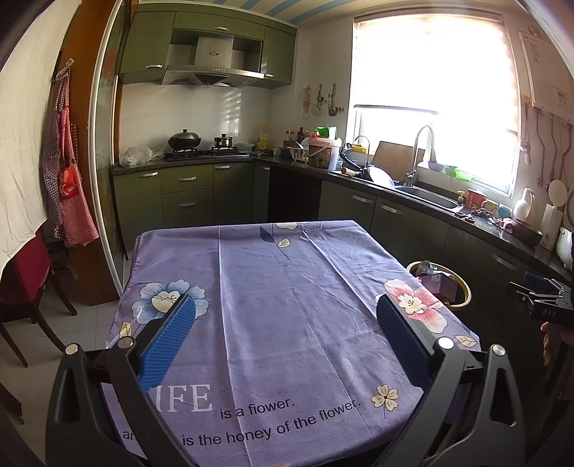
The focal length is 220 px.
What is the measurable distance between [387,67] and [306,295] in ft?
6.32

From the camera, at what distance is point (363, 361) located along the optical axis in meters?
0.26

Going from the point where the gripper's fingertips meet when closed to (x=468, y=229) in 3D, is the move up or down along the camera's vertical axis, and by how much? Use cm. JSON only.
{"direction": "up", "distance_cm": 6.2}

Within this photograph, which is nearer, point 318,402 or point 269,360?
point 318,402

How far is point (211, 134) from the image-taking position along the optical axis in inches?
82.37

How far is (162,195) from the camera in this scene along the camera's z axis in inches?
62.92

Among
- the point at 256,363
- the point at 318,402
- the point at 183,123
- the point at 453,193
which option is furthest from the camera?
the point at 183,123

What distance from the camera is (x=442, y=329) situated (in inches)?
12.12

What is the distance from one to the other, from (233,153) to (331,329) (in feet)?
6.71

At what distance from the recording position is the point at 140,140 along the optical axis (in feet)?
5.46

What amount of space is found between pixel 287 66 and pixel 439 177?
1.89 metres

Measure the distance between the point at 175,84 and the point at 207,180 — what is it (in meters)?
1.13

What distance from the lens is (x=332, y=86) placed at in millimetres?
1699

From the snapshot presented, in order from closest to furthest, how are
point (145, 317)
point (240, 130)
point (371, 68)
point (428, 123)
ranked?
point (145, 317), point (428, 123), point (371, 68), point (240, 130)

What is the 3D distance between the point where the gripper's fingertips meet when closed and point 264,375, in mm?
182

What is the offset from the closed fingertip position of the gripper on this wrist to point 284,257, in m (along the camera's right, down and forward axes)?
(-0.001, 0.016, 0.389)

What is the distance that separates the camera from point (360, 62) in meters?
1.45

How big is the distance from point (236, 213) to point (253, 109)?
126.4 centimetres

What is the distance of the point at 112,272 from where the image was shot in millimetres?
1045

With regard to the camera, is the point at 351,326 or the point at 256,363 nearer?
the point at 256,363

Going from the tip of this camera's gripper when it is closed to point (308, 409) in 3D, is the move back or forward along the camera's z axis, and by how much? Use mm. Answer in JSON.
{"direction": "forward", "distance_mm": 68}

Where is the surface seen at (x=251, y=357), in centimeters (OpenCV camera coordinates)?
(-4.6, 16.6, 26.5)

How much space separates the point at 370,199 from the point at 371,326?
87.8 cm

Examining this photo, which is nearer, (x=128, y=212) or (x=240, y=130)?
(x=128, y=212)

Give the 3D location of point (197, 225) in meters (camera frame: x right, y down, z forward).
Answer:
(-0.794, -0.096, 1.892)

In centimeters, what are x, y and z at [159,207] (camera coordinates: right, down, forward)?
(-104.7, -23.4, 162.0)

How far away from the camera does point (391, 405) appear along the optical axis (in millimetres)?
193
